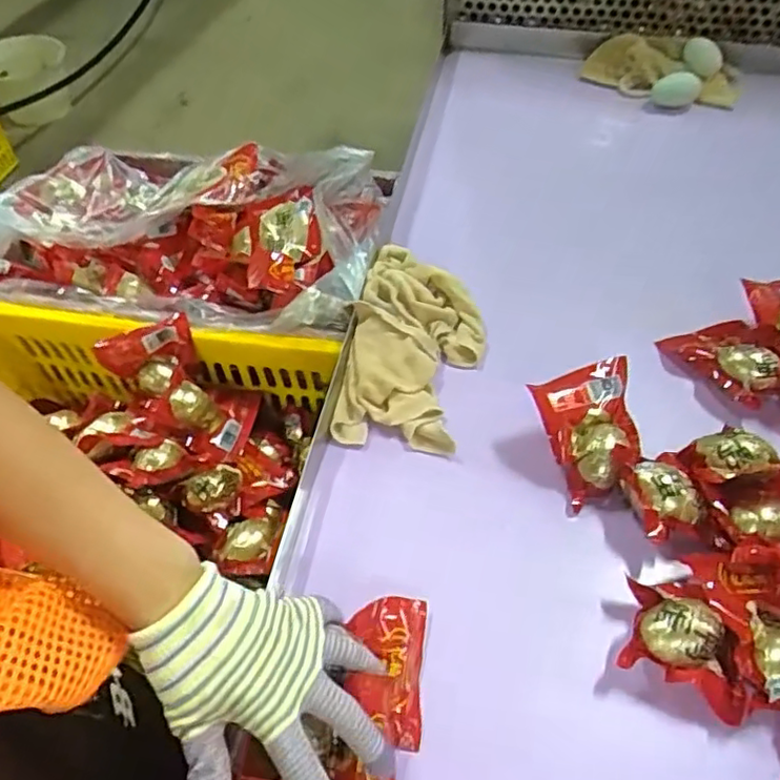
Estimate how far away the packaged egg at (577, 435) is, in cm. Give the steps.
Edge pixels: (567, 373), (609, 494)
Actual size ~ 10.7 cm
Size in the image = sqrt((609 - 567)**2 + (494 - 373)**2) = 128 px
Focal length ~ 670 px
Depth = focal length * actual size / size in the image = 670 * 10.7 / 128 = 56.0 cm
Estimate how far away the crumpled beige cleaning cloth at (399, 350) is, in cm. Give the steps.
Edge pixels: (400, 246), (359, 446)
Actual size ~ 19.4 cm
Size in the image = sqrt((400 - 359)**2 + (446 - 246)**2) = 204 px
Depth = focal length * actual size / size in the image = 670 * 19.4 / 204 = 63.7 cm
